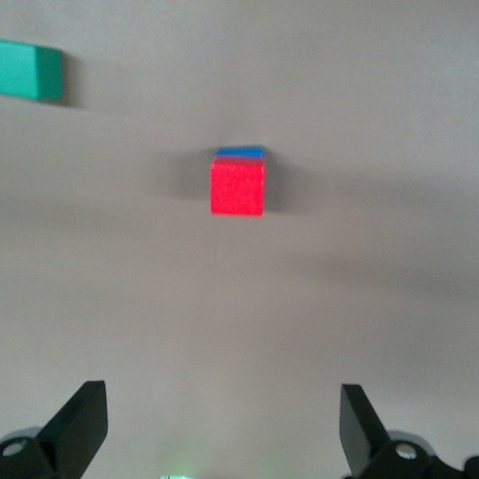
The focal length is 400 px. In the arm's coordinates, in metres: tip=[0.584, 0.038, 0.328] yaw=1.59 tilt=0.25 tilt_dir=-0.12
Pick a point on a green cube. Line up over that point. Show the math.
Green cube: at (23, 70)
Going straight down, the gripper lands at: (251, 200)
Offset right in the image ~ -0.215 m
Offset up in the image ~ 0.141 m
Image right, in the arm's axes = (cos(yaw), sin(yaw)) = (cos(1.59), sin(1.59)) = (-0.019, 1.000)
Image up, in the arm's axes = (-sin(yaw), cos(yaw)) = (-1.000, -0.019)
Move = offset right * image right + offset up * image up = -0.215 * (-0.019, 1.000) + 0.141 * (-1.000, -0.019) = (-0.137, -0.218) m
Goal = tip + move = (0.584, 0.038) + (-0.137, -0.218) = (0.447, -0.180) m
Length of the move = sqrt((-0.137)**2 + (-0.218)**2) = 0.257 m
Lined up before moving (within 0.02 m)? 0.257 >= 0.02, so no
